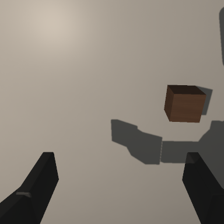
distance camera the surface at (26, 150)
0.23 metres.
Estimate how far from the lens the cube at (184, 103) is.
0.15 metres.
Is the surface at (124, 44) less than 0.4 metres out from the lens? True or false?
True.
